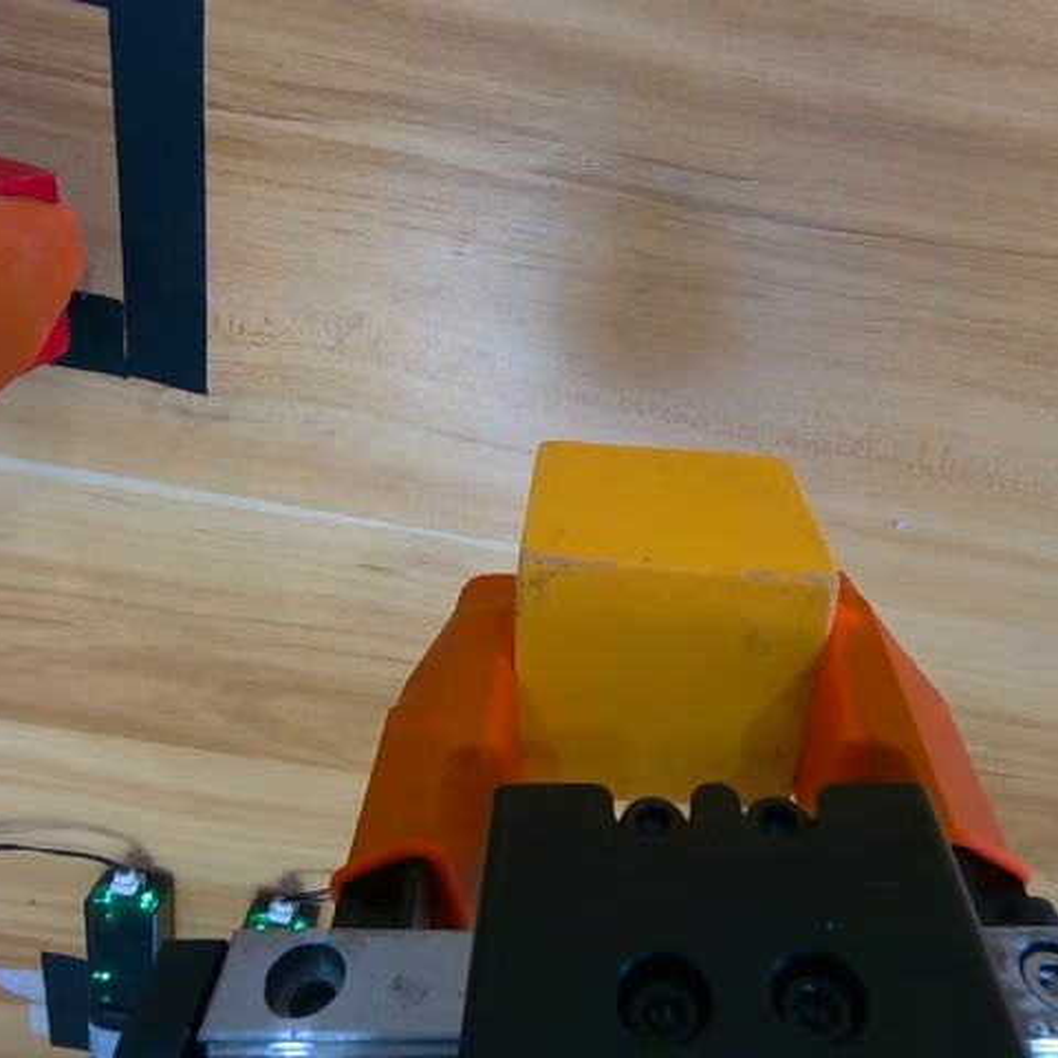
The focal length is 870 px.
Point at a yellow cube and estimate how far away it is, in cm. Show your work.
Position in the image: (677, 574)
Endpoints: (519, 614), (827, 636)
Span in the image = sqrt((827 - 519)^2 + (636 - 614)^2) = 309 px
Actual span: about 4.1 cm
Depth = focal length * actual span / span in the image = 870 * 4.1 / 309 = 11.5 cm
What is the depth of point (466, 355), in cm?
21.7
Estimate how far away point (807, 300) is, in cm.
21.1
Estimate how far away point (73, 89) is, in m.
0.189
